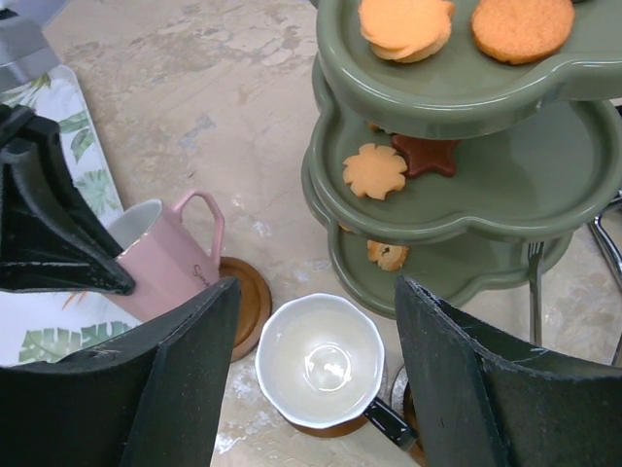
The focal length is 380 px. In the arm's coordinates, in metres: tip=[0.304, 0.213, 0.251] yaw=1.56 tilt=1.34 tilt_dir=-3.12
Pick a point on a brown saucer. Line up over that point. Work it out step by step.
Brown saucer: pixel (256, 310)
Where the gripper would land: (338, 348)
Offset right in the image: about -0.087 m
Offset up in the image: about 0.055 m
Image right, in the arm's axes = (cos(yaw), sin(yaw)) = (cos(1.56), sin(1.56)) = (0.011, 1.000)
Image up, in the arm's axes = (-sin(yaw), cos(yaw)) = (-1.000, 0.011)
Move = offset right * image right + offset up * image up = -0.087 * (0.011, 1.000) + 0.055 * (-1.000, 0.011) = (-0.056, -0.086) m
New position = tip + move = (0.304, 0.213) + (-0.056, -0.086) = (0.248, 0.127) m
Length of the move = sqrt((-0.056)^2 + (-0.086)^2) = 0.103 m
Lined up before the move (within 0.02 m)? 0.103 >= 0.02, so no
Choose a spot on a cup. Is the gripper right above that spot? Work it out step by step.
Cup: pixel (321, 350)
Where the gripper would land: (338, 348)
Offset right in the image: about -0.012 m
Offset up in the image: about -0.001 m
Image right, in the arm's axes = (cos(yaw), sin(yaw)) = (cos(1.56), sin(1.56)) = (0.011, 1.000)
Image up, in the arm's axes = (-sin(yaw), cos(yaw)) = (-1.000, 0.011)
Move = offset right * image right + offset up * image up = -0.012 * (0.011, 1.000) + (-0.001) * (-1.000, 0.011) = (0.001, -0.012) m
New position = tip + move = (0.304, 0.213) + (0.001, -0.012) = (0.305, 0.201) m
Length of the move = sqrt(0.001^2 + (-0.012)^2) = 0.012 m
Lined up (within 0.02 m)? 0.012 < 0.02, so yes
